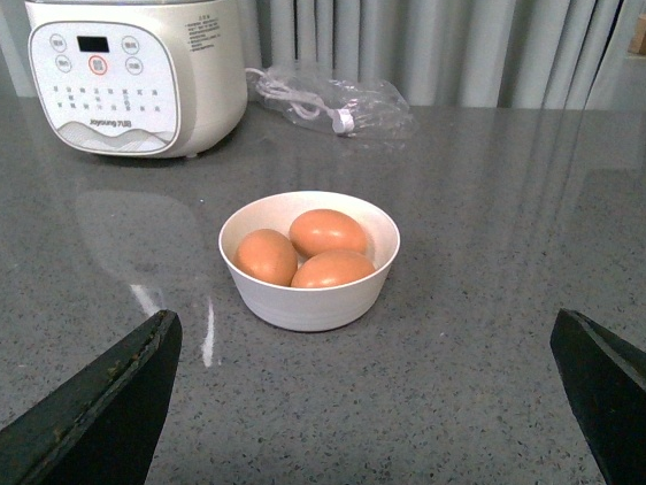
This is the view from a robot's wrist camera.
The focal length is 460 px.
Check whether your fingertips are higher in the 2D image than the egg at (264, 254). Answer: No.
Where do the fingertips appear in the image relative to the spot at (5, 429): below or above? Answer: The fingertips appear above the spot at (5, 429) in the image.
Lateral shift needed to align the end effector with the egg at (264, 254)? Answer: About 4.4 cm left, I think.
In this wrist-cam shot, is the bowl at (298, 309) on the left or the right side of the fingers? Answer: Left for the bowl.
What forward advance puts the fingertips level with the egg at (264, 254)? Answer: That'd be 16.7 cm.
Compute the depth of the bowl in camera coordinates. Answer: Maybe 26.9 cm.
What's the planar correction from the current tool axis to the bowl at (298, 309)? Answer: Shift 2.1 cm left and 11.0 cm down.
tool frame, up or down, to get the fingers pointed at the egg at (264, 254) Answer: Shift down.
